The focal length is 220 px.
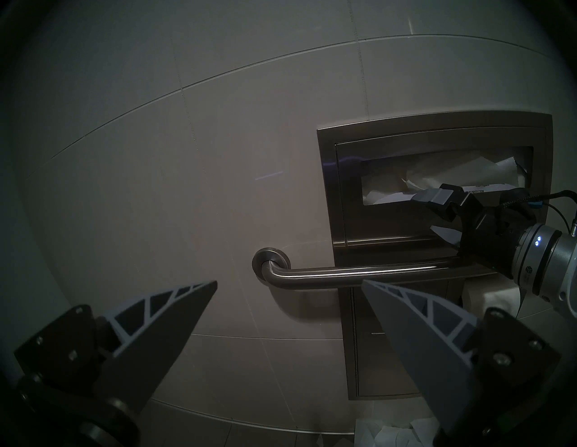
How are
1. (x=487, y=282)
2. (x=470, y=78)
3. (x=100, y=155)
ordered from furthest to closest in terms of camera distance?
(x=100, y=155), (x=487, y=282), (x=470, y=78)

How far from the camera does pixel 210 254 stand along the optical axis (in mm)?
482

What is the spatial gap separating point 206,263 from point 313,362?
0.394 meters

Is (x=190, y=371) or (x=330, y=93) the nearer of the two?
(x=330, y=93)

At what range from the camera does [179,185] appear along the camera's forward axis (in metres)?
0.426

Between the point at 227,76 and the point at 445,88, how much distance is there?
0.343 meters

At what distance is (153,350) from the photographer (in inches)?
2.65

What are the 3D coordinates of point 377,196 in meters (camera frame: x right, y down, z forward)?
(0.156, -0.049, 0.372)

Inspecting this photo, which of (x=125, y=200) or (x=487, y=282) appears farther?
(x=125, y=200)

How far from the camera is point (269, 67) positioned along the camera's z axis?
316 mm

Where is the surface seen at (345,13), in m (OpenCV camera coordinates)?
(0.085, -0.310, 0.266)

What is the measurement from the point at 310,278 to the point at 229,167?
24.8 cm

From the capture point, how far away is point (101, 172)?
44.9 cm

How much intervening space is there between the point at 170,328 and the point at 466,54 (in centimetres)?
47.0

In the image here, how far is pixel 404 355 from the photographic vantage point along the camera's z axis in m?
0.074

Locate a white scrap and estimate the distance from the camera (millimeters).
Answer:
(461, 175), 341 millimeters

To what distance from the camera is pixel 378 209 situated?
374mm

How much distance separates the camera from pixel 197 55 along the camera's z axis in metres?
0.323
